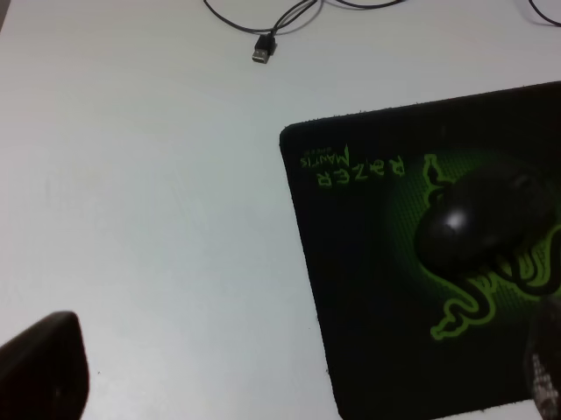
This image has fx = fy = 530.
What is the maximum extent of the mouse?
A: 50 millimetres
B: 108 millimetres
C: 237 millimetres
B: 108 millimetres
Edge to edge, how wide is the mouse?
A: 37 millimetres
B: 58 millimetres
B: 58 millimetres
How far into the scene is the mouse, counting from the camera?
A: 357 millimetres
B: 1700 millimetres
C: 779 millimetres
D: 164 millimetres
A: 357 millimetres
